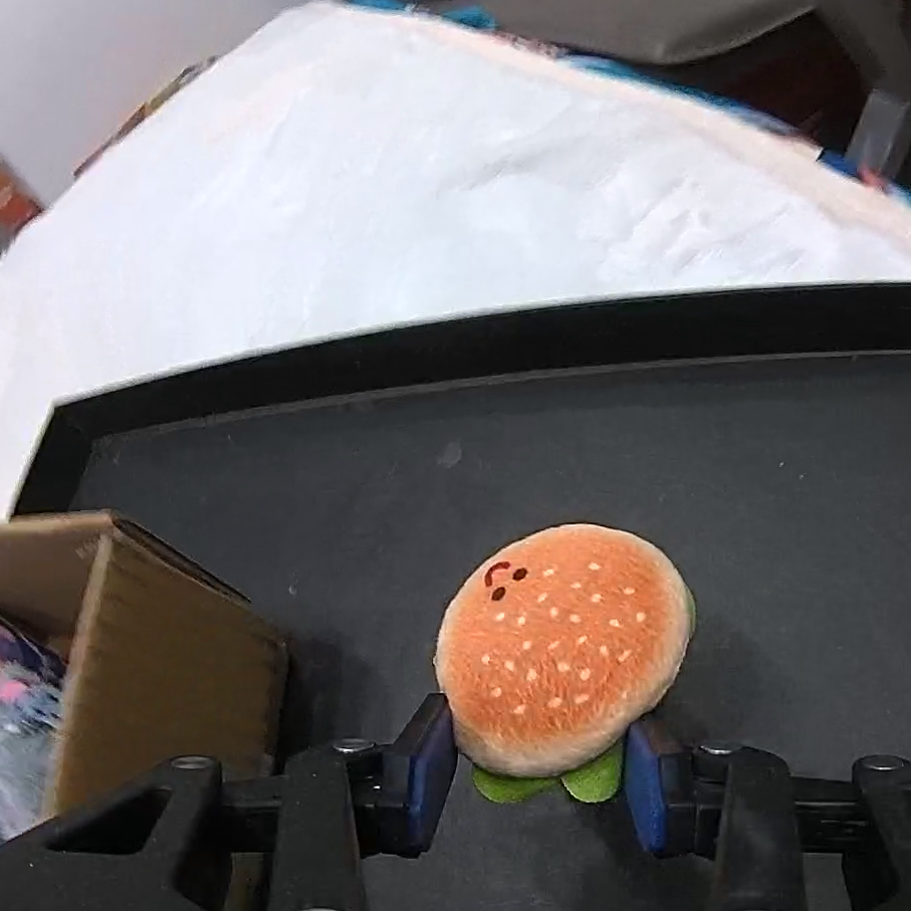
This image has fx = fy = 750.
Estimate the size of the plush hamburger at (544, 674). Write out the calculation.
Actual size ≈ 5.3 cm
Edges: (482, 794), (621, 530)
Apparent size = √((621 − 482)² + (794 − 530)²) = 298 px
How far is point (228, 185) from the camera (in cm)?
43.4
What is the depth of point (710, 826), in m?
0.090
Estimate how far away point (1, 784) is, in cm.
17.4
